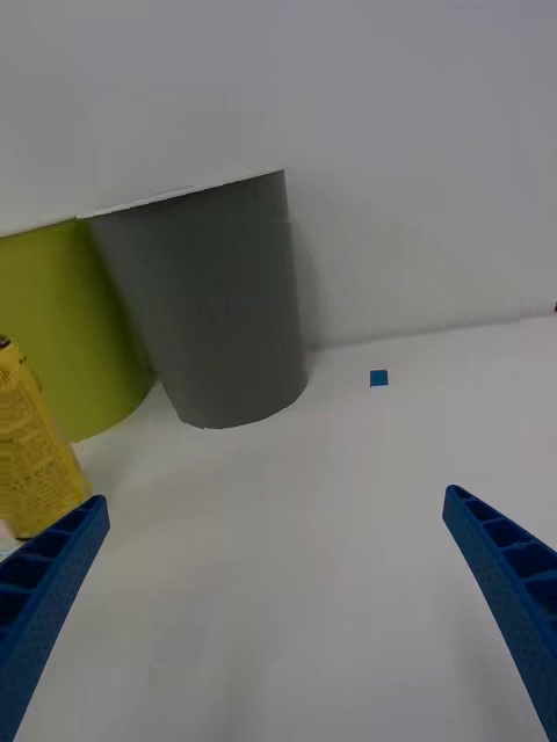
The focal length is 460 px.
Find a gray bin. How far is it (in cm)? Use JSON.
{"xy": [214, 303], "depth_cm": 40.1}
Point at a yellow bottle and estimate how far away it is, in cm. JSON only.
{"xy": [33, 452], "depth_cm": 31.4}
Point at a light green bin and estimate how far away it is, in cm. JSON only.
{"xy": [64, 331], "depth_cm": 46.2}
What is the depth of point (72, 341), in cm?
47.0
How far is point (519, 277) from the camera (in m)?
0.534
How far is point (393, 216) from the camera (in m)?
0.521
